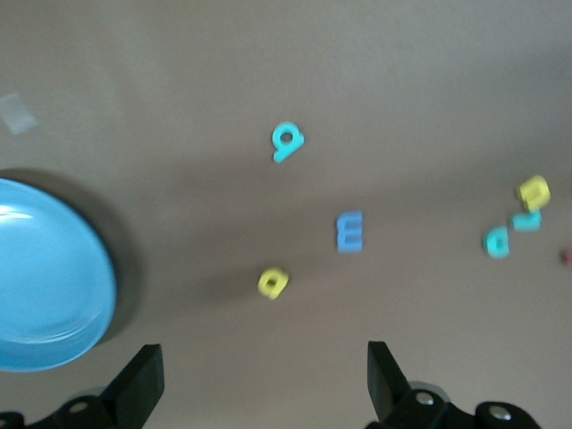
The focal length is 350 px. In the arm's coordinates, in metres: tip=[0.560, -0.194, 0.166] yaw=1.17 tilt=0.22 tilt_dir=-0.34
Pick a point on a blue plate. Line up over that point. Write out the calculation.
Blue plate: pixel (56, 268)
Spot straight below the gripper: (274, 225)
Gap right in the picture ~ -0.215 m
Gap up in the picture ~ -0.036 m
Picture right, in the arm's axes = (cos(yaw), sin(yaw)) = (cos(1.17), sin(1.17)) = (0.390, 0.921)
Picture up, in the arm's axes = (-sin(yaw), cos(yaw)) = (-0.921, 0.390)
Move = gap right * picture right + gap up * picture up = -0.215 * (0.390, 0.921) + (-0.036) * (-0.921, 0.390) = (-0.051, -0.212) m
New position = tip + move = (0.560, -0.194) + (-0.051, -0.212) = (0.509, -0.406) m
Length of the move = sqrt((-0.051)**2 + (-0.212)**2) = 0.218 m
Lined up already (within 0.02 m)? 0.218 >= 0.02, so no
